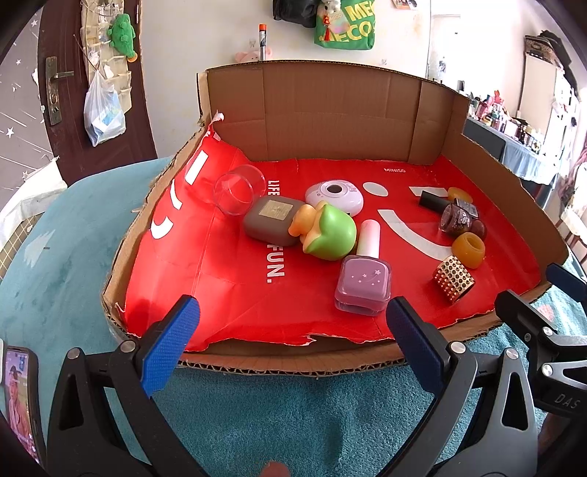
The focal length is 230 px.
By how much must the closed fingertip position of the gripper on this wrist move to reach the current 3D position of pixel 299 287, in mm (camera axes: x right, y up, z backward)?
(6, -2, -23)

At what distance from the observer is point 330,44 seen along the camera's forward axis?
2.726 feet

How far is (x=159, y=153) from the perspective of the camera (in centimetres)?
123.3

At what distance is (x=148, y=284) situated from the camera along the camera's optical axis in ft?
0.363

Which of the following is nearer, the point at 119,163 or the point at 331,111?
the point at 331,111

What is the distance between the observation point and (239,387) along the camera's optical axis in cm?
10.4

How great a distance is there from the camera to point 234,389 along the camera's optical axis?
0.103m

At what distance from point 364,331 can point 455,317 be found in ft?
0.251

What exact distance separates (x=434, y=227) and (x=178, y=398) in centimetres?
26.3

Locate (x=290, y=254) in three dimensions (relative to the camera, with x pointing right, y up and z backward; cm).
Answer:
(-0.1, -1.6, -17.6)

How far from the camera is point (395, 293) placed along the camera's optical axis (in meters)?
0.148

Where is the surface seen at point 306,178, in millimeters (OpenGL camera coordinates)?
(17, 67, -264)

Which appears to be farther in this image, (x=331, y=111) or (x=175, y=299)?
(x=331, y=111)

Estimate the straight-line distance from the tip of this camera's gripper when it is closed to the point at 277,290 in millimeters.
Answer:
24

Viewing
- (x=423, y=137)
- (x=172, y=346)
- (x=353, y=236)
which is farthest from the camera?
(x=423, y=137)

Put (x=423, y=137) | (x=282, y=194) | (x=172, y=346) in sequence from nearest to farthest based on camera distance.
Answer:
(x=172, y=346) → (x=282, y=194) → (x=423, y=137)

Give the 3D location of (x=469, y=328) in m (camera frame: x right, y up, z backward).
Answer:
(0.119, -0.063, -0.107)

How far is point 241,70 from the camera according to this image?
215 millimetres

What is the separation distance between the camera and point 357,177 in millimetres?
269

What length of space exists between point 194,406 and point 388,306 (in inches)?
4.77

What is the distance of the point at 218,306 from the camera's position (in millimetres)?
135

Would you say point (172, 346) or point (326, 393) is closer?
point (172, 346)

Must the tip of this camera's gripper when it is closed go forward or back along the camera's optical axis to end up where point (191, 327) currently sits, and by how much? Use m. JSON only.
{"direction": "back", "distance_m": 0.035}

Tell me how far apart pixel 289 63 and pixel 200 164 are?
15.9 centimetres

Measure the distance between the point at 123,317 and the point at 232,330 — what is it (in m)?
0.065

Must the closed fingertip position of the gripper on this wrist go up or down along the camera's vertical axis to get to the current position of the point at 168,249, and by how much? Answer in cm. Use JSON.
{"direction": "up", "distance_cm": 2.4}

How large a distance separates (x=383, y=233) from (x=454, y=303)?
0.296ft
